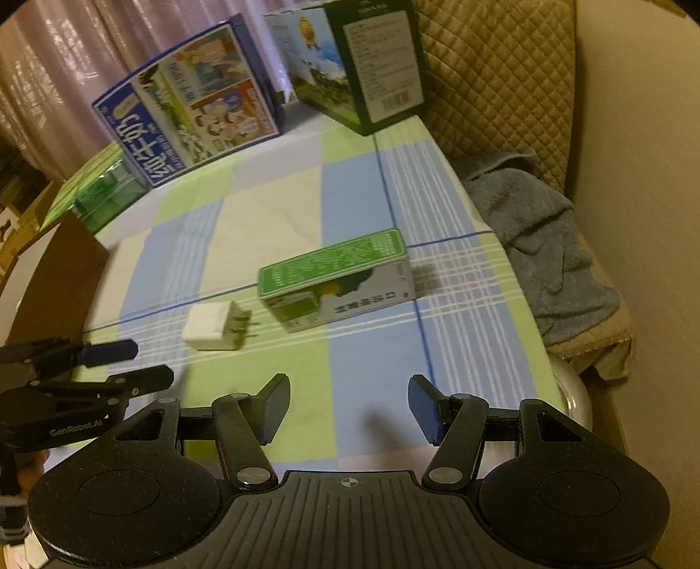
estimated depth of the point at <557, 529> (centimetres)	3.7
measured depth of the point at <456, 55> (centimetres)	44.7
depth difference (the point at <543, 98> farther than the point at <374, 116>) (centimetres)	9.6
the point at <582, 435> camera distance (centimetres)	6.2
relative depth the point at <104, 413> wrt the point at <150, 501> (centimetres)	9.9
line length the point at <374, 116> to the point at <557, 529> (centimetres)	47.3
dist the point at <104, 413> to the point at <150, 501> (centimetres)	14.9
